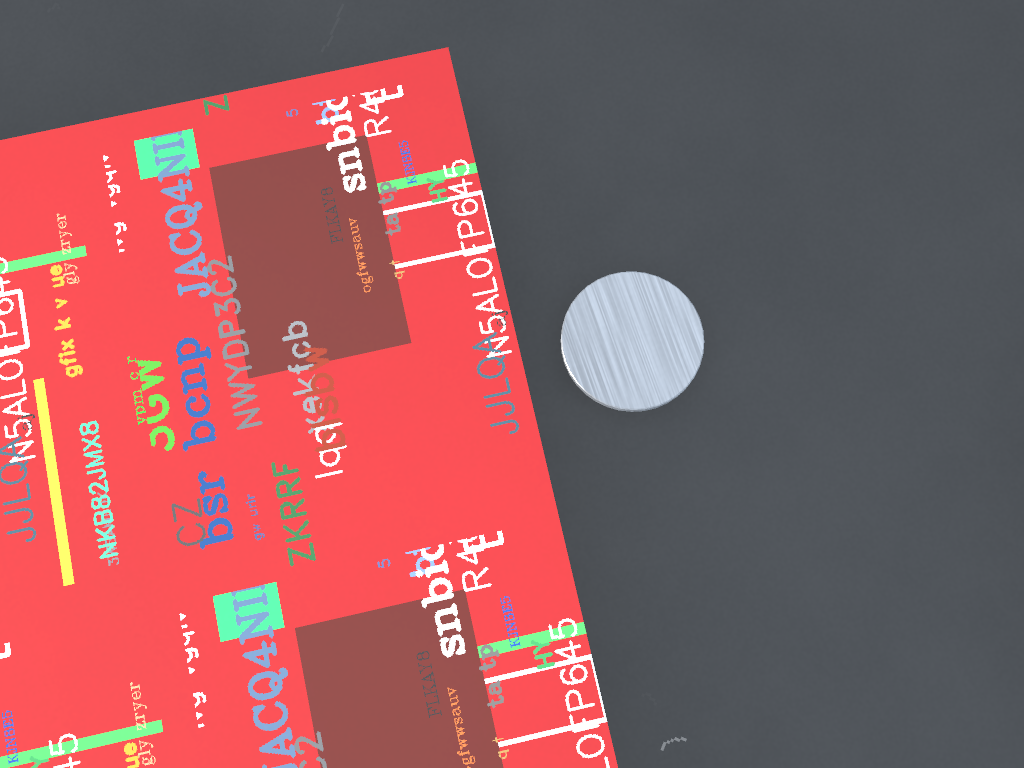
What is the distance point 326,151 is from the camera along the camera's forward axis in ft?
0.72

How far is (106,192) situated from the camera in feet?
0.71

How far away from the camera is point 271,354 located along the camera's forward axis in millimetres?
211

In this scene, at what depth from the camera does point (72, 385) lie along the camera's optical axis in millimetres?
210

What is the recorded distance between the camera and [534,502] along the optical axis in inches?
8.11

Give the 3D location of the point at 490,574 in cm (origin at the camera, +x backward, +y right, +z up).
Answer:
(-20.3, -0.3, -3.0)

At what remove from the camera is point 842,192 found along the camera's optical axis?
0.24 metres

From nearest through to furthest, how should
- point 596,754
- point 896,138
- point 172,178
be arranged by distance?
point 596,754, point 172,178, point 896,138

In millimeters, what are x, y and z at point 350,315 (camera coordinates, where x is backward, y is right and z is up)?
(-213, -27, 11)

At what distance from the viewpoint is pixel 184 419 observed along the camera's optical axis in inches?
8.23

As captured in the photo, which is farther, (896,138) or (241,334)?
(896,138)

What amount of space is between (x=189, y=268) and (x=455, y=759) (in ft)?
0.30

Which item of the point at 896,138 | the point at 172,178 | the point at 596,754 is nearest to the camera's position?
the point at 596,754

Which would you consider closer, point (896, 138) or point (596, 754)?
point (596, 754)

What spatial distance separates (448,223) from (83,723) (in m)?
0.10

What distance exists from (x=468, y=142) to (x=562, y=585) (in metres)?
0.08

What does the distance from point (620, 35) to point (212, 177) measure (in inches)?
3.26

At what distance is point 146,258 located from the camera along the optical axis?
0.706 feet

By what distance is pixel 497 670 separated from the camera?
200 mm

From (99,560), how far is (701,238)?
0.12m

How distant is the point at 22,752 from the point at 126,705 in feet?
0.06

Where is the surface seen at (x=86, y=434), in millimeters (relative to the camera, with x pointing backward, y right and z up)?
(-208, -70, -8)

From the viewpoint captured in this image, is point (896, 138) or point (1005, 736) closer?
point (1005, 736)
